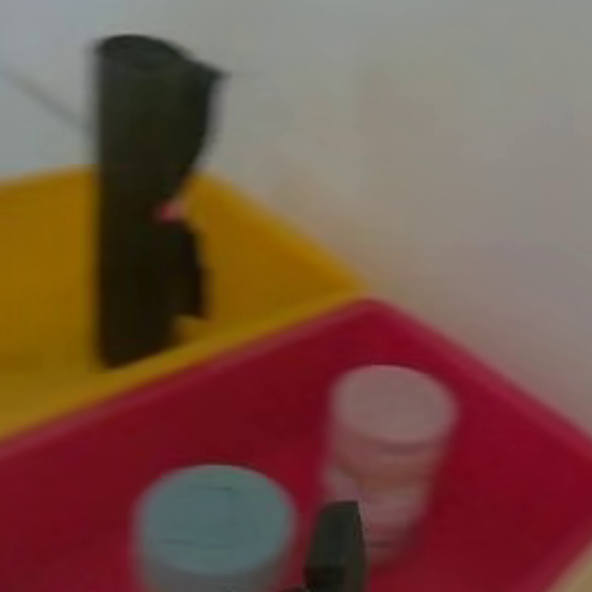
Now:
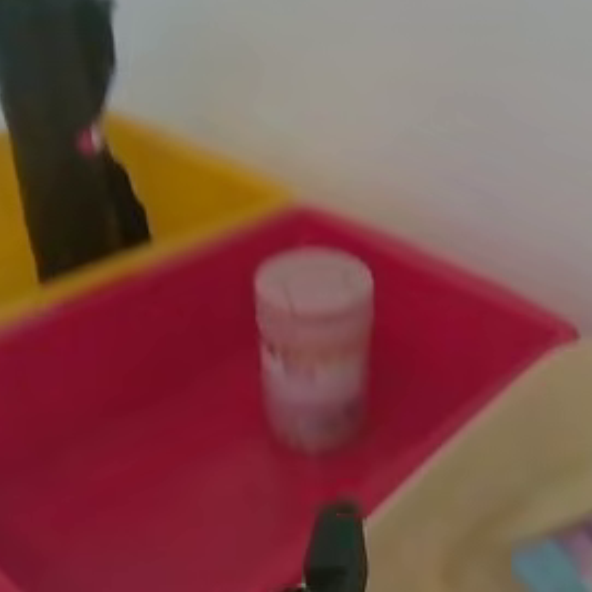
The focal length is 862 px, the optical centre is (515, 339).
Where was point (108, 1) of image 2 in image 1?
[216, 73]
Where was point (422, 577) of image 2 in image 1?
out of view
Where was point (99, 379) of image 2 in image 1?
[155, 470]
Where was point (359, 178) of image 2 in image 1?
[427, 271]
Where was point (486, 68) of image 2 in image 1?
[583, 196]
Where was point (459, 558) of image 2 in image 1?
out of view
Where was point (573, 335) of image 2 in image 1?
out of view
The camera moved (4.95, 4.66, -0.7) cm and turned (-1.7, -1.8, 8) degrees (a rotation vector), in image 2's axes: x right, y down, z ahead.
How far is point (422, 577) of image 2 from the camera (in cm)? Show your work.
Same point in image 1: out of view, so can't triangulate
Estimated depth ≈ 30.3 cm
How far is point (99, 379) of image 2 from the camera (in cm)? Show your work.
Same point in image 1: (155, 470)
Lens distortion: small
Corrected for the turn = (155, 470) rotated by (1.7, 1.8, -8) degrees = (207, 489)
Shift in y = 489 − 379 = 110 px
Pixels from centre = 489 − 339 = 150 px
Depth = (focal length × move down − pixels from centre × move ahead) ÷ shift = (862 × 4.66 − 150 × (-0.7)) ÷ 110 = (4016.92 − (-105)) ÷ 110 = 4121.92 ÷ 110 = 37.5 cm
